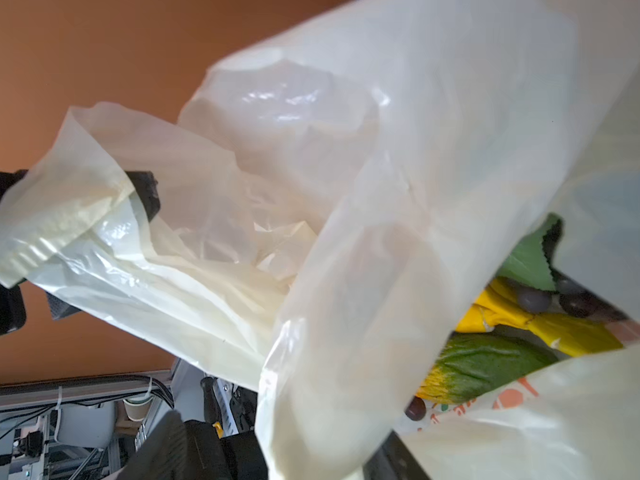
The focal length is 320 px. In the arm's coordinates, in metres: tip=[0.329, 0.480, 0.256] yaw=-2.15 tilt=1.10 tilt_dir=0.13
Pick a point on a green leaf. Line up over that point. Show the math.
Green leaf: at (527, 267)
Going straight down, the gripper lands at: (273, 427)
Error right in the image ≈ 0.029 m
Error up in the image ≈ 0.060 m
Image right, in the arm's axes = (cos(yaw), sin(yaw)) = (cos(-2.15), sin(-2.15)) = (-0.547, -0.837)
Image up, in the arm's axes = (-sin(yaw), cos(yaw)) = (0.837, -0.547)
Move = error right * image right + error up * image up = 0.029 * (-0.547, -0.837) + 0.060 * (0.837, -0.547) = (0.034, -0.057) m
Target = tip + move = (0.329, 0.480) + (0.034, -0.057) = (0.363, 0.423) m
Distance to move = sqrt(0.034^2 + (-0.057)^2) = 0.066 m
Lined up to begin with (within 0.02 m)? 0.066 >= 0.02, so no
